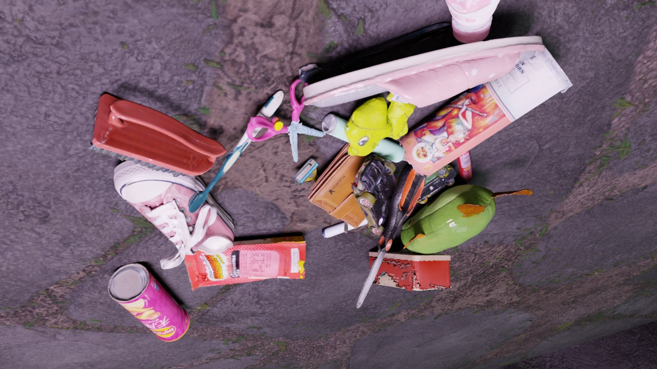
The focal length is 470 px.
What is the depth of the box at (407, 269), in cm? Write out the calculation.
Opposite edges: (377, 272), (450, 277)
Real span across the line of sight ≈ 13.9 cm
Span in the image = √((450 − 377)² + (277 − 272)²) = 73 px
Depth = focal length × real span ÷ span in the image = 470 × 13.9 ÷ 73 = 89.5 cm
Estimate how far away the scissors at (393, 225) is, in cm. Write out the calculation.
Opposite edges: (408, 164), (360, 306)
Real span across the line of sight ≈ 22.3 cm
Span in the image = √((408 − 360)² + (306 − 164)²) = 150 px
Depth = focal length × real span ÷ span in the image = 470 × 22.3 ÷ 150 = 69.9 cm
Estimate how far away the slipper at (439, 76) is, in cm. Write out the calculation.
Opposite edges: (304, 103), (542, 44)
Real span across the line of sight ≈ 27.7 cm
Span in the image = √((542 − 304)² + (103 − 44)²) = 245 px
Depth = focal length × real span ÷ span in the image = 470 × 27.7 ÷ 245 = 53.1 cm
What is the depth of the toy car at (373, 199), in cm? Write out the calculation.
Opposite edges: (387, 160), (370, 230)
Real span across the line of sight ≈ 10.6 cm
Span in the image = √((387 − 370)² + (230 − 160)²) = 72 px
Depth = focal length × real span ÷ span in the image = 470 × 10.6 ÷ 72 = 69.2 cm
